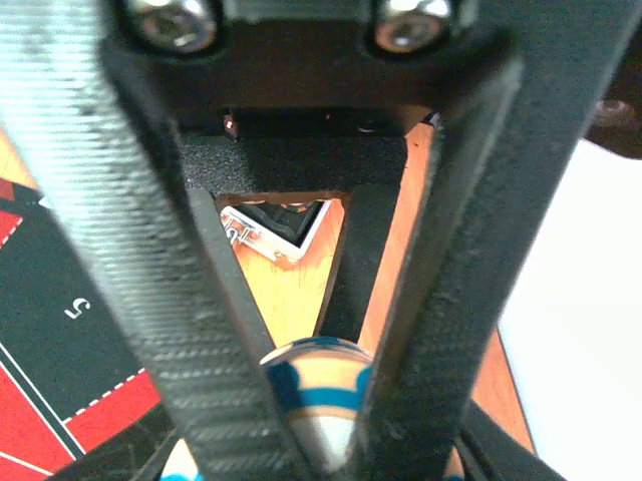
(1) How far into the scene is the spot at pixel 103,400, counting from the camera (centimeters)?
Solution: 23.3
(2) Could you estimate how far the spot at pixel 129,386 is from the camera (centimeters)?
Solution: 24.3
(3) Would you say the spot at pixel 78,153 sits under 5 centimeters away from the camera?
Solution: Yep
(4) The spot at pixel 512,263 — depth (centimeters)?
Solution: 4.1
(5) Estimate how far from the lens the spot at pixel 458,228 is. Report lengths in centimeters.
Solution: 4.0
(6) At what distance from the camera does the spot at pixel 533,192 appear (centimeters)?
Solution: 4.0
